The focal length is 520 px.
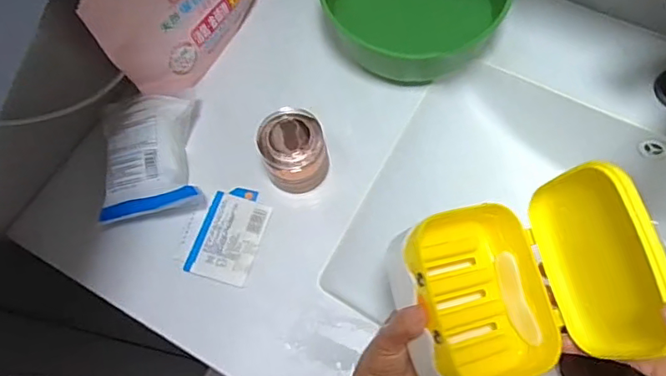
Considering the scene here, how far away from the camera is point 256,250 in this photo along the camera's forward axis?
1.663 feet

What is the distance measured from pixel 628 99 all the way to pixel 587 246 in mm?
270

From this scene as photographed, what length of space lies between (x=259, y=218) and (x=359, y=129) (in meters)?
0.14

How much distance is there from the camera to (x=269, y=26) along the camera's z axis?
1.952 feet

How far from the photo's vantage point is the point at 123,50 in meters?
0.49

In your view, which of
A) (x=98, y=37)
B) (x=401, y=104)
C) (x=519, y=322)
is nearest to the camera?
(x=519, y=322)

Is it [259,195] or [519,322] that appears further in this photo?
[259,195]

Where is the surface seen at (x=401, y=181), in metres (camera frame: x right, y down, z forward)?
(0.075, -0.007, 0.551)

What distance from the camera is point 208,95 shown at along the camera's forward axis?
57.2cm

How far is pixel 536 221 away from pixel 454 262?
75mm

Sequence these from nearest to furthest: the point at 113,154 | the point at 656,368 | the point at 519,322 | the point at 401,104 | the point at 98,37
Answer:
the point at 656,368
the point at 519,322
the point at 98,37
the point at 113,154
the point at 401,104

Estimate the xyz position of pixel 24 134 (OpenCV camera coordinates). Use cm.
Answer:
(-30.2, -5.2, 52.0)

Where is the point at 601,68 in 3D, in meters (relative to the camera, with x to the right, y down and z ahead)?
(0.300, -0.133, 0.564)

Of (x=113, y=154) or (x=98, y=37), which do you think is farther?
(x=113, y=154)

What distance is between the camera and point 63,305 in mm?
646

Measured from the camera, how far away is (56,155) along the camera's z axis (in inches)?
22.01

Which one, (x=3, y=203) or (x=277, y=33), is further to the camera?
(x=277, y=33)

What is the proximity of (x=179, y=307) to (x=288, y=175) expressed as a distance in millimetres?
160

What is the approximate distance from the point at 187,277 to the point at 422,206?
0.836 feet

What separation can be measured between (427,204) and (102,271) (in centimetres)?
33.7

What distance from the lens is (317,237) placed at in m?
0.52

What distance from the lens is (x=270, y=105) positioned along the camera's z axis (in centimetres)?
56.8

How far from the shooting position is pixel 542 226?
15.03 inches
